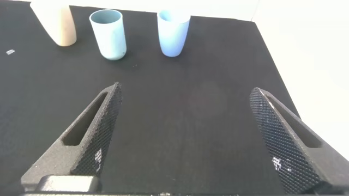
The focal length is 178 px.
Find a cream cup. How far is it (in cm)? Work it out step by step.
Pixel: (56, 20)
Opposite edges: (43, 28), (70, 11)
Apparent size = √((70 − 43)² + (28 − 11)²) = 32 px
Physical size ≈ 7.9 cm
Distance = focal length × physical size ÷ apparent size = 178 × 7.9 ÷ 32 = 43.9 cm
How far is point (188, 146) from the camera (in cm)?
31.7
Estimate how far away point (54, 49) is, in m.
0.474
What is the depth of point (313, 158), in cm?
7.2
